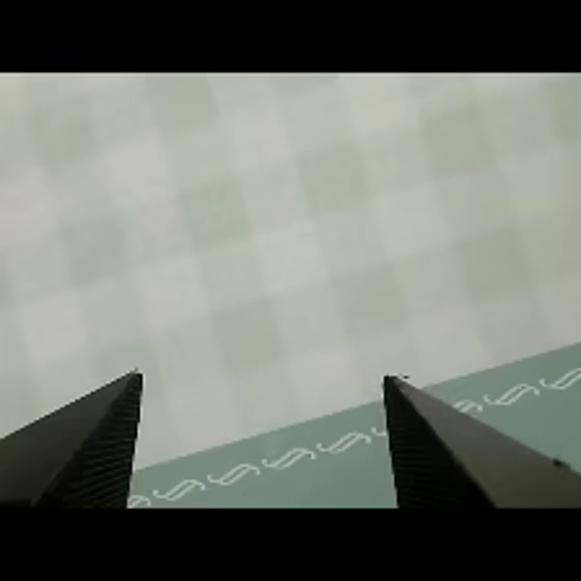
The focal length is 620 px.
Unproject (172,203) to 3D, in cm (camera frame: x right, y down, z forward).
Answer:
(-6.1, -6.0, 38.7)

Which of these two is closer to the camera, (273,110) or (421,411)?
(421,411)

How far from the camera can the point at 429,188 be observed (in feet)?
1.25

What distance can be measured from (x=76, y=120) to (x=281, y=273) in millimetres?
161

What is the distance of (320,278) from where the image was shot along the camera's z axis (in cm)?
38.1

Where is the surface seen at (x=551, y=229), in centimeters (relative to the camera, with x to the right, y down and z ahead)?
(16.9, -4.3, 37.5)

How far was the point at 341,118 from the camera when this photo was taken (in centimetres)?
38.3

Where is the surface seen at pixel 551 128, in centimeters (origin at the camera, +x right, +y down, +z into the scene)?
(17.0, -10.4, 37.7)

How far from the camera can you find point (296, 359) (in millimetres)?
380

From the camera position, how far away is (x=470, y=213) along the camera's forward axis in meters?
0.38

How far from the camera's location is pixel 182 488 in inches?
14.92

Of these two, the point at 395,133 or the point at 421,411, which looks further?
the point at 395,133

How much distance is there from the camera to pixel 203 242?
0.39 metres

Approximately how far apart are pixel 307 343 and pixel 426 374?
0.07 meters

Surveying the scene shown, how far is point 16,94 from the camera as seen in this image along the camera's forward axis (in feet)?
1.29

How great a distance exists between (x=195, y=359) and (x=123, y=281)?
0.217 feet

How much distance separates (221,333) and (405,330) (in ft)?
0.37

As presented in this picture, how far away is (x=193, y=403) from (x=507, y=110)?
262 mm

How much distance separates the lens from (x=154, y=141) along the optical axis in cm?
38.9

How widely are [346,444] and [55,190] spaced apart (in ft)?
0.79
